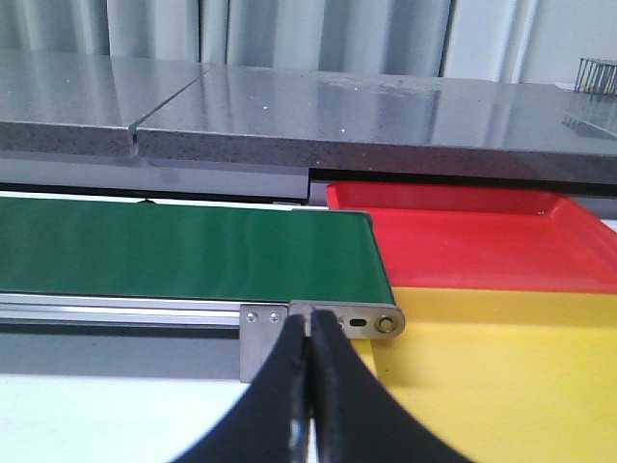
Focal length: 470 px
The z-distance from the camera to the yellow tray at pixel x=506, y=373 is 0.367 m.
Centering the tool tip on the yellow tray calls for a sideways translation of 0.149 m right.
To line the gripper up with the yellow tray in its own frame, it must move 0.168 m down.
